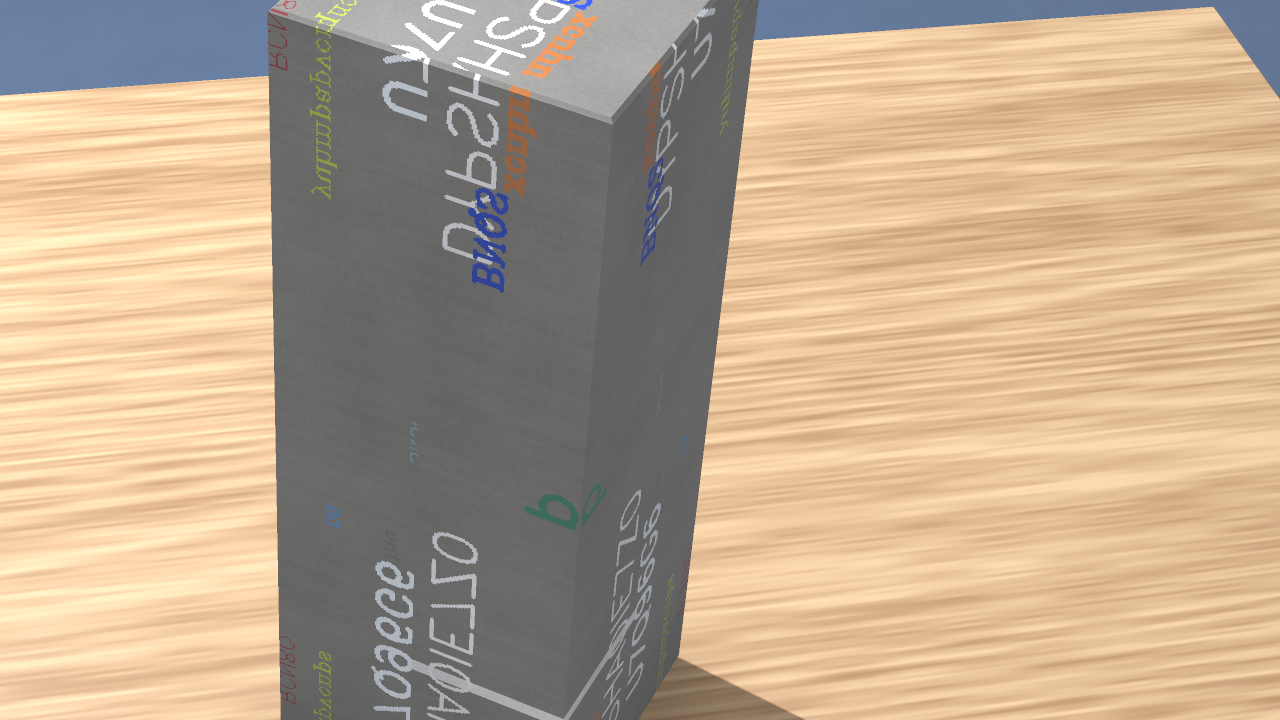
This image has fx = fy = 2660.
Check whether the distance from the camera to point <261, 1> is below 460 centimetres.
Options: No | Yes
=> Yes
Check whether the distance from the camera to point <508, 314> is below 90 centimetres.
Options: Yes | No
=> Yes
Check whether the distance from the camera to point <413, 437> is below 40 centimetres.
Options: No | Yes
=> No
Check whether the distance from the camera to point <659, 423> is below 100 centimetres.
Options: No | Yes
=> Yes
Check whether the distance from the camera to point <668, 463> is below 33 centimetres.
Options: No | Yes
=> No
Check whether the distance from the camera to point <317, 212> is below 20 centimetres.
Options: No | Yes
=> No
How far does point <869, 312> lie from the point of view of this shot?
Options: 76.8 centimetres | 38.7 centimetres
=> 76.8 centimetres
